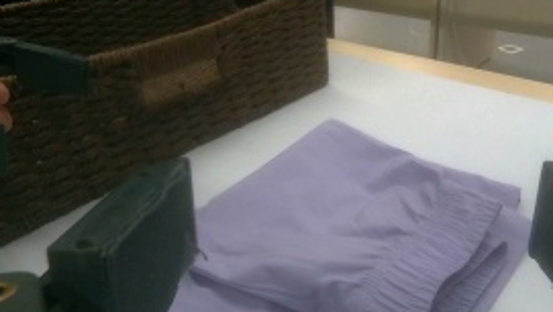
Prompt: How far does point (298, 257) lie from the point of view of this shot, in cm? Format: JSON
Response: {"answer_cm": 24.8}

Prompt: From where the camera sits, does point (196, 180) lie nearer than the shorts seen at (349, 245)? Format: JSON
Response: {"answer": false}

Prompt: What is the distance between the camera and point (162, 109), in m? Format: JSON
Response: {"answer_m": 0.407}

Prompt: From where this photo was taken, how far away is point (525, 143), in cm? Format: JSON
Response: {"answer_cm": 37.9}

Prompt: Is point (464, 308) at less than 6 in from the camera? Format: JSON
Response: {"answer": false}

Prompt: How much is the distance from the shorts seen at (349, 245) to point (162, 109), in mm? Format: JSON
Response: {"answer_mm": 230}

